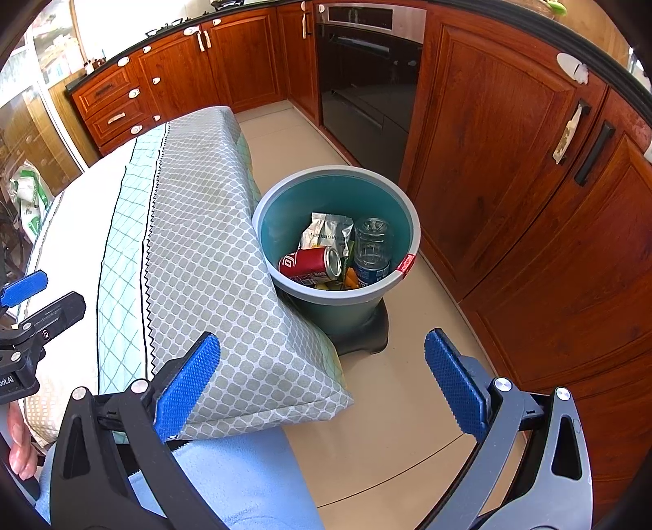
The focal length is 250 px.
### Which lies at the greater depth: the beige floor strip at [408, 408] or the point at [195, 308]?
The beige floor strip at [408, 408]

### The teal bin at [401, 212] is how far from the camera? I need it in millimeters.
356 mm

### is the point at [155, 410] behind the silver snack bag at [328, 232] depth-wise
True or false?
False

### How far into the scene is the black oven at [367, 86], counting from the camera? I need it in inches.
23.4 in

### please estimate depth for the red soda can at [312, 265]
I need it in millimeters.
389 mm

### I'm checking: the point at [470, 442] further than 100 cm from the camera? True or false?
False

